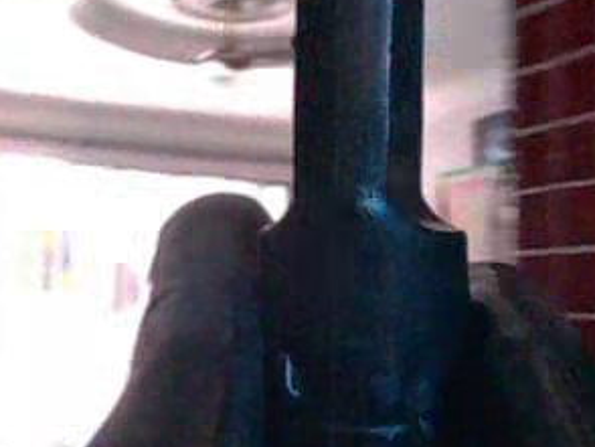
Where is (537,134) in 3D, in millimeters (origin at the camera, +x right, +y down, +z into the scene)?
(196, -73, 679)

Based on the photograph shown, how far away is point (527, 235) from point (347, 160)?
62.6 centimetres

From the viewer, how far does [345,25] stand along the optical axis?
7.7 cm

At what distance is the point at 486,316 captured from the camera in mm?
81

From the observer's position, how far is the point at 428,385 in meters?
0.078

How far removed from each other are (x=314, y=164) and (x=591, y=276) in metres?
0.584

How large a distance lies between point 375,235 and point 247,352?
0.63 inches

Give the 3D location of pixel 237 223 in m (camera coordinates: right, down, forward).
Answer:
(-0.006, 0.000, 0.086)

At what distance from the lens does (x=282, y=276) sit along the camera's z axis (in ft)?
0.264

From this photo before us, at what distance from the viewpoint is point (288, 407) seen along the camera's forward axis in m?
0.080

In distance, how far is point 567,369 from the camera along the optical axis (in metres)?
0.073

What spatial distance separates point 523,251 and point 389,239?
24.58 inches

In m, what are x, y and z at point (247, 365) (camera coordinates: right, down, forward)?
(-0.004, 0.012, 0.071)

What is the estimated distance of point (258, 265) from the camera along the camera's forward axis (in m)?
0.083

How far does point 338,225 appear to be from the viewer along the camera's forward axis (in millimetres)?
77

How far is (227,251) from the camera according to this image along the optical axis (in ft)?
0.269
